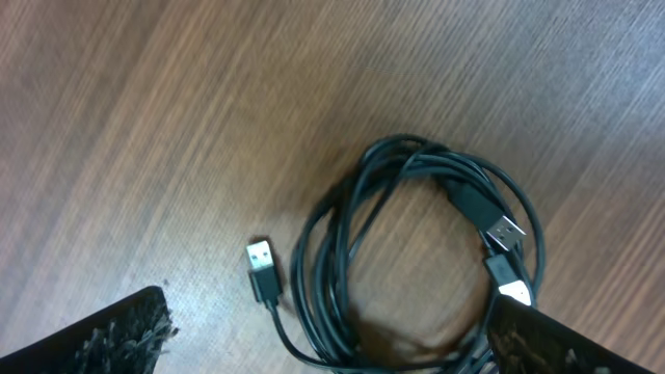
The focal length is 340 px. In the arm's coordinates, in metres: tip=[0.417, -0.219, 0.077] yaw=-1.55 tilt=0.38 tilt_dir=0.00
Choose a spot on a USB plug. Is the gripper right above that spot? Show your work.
USB plug: pixel (264, 276)
Going straight down, the gripper lands at: (329, 241)
Gap right in the image ~ -0.033 m
Gap up in the image ~ -0.019 m
Image right, in the arm's axes = (cos(yaw), sin(yaw)) = (cos(-1.55), sin(-1.55)) = (0.021, -1.000)
Image up, in the arm's axes = (-sin(yaw), cos(yaw)) = (1.000, 0.021)
Move = gap right * image right + gap up * image up = -0.033 * (0.021, -1.000) + (-0.019) * (1.000, 0.021) = (-0.020, 0.033) m
New position = tip + move = (0.417, -0.219) + (-0.020, 0.033) = (0.397, -0.186) m
Distance to move = sqrt((-0.020)**2 + 0.033**2) = 0.039 m
Lined up (within 0.02 m)? 0.039 >= 0.02, so no
